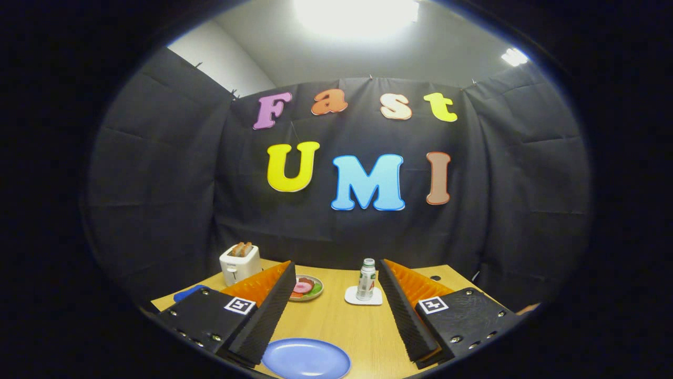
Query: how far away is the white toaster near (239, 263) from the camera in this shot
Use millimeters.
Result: approx. 419 mm
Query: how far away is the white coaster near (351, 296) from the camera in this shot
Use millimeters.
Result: approx. 508 mm
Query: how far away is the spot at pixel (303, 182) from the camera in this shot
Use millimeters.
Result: approx. 795 mm
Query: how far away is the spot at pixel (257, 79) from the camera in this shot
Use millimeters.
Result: approx. 1218 mm
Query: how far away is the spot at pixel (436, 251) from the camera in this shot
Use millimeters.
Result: approx. 700 mm
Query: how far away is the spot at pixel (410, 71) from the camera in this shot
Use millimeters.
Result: approx. 1265 mm
